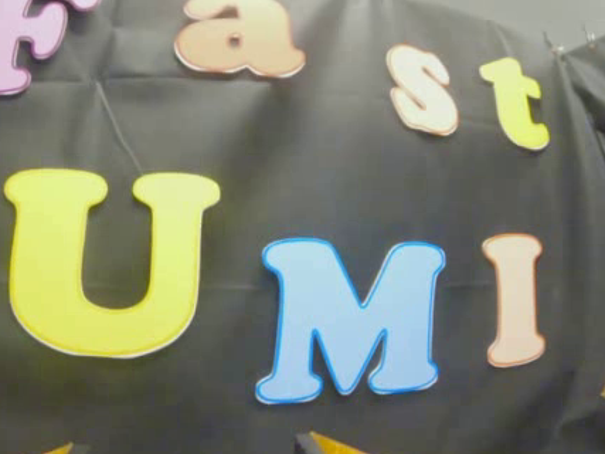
> At what distance from the camera does point (530, 97) appear, in cm?
110.8 cm
> How far off is point (265, 87) from whoever took this picture, in cm?
82.5 cm
> Depth estimate for point (240, 436), please. (in cm)
68.4 cm
> What's the depth to point (78, 317), in cm?
61.8 cm
> Would point (478, 68) be more than 63 cm from the camera in this shot?
Yes
> Of point (214, 362) and point (422, 361), which one is farther from the camera?
Point (422, 361)
